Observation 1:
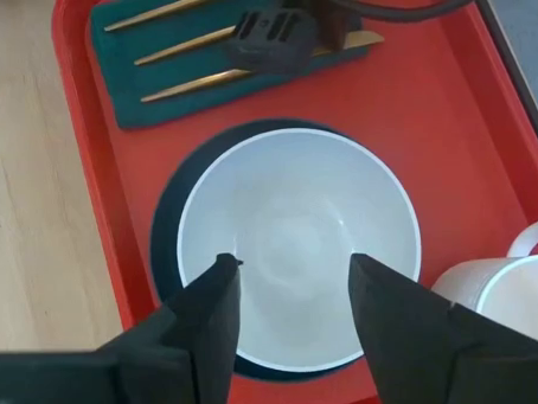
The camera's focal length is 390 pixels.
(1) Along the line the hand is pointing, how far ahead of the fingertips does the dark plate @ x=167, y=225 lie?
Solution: About 181 mm.
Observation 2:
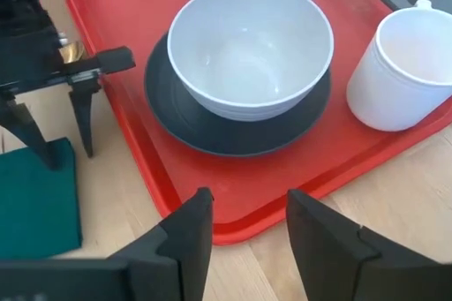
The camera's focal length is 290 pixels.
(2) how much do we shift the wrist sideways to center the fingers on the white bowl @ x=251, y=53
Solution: 22 mm to the right.
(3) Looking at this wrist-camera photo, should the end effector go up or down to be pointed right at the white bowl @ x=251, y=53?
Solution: Up.
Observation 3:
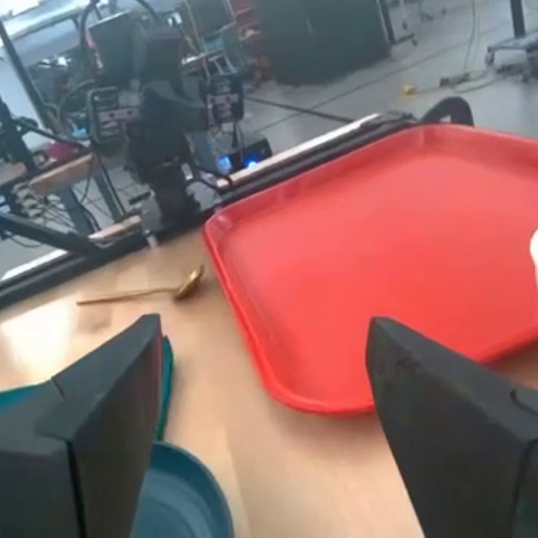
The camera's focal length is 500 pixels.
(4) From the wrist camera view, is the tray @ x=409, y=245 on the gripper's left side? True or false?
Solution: False.
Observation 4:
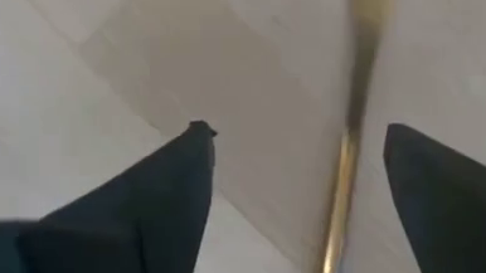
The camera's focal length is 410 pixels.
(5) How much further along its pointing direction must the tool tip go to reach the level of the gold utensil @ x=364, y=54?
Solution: About 30 mm.
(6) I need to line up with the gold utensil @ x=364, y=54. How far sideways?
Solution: 24 mm to the right.
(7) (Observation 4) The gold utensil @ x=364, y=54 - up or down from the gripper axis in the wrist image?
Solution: Up.
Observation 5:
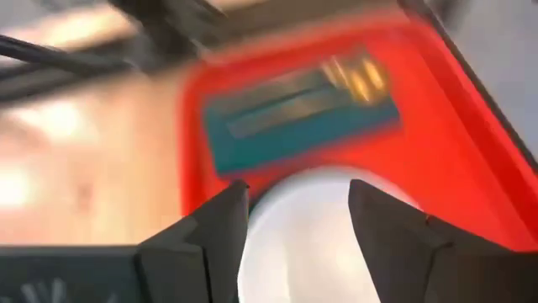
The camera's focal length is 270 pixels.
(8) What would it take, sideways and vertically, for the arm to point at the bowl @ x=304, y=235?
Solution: 24 mm to the right, 108 mm down.
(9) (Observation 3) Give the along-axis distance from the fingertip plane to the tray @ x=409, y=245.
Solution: About 361 mm.
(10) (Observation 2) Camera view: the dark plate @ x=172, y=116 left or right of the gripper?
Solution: Left.
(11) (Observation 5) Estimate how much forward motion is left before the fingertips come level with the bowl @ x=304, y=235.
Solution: About 114 mm.
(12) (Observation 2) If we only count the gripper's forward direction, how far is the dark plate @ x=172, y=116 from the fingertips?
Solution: About 198 mm.
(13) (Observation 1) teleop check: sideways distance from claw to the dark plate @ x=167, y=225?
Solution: 74 mm to the left.
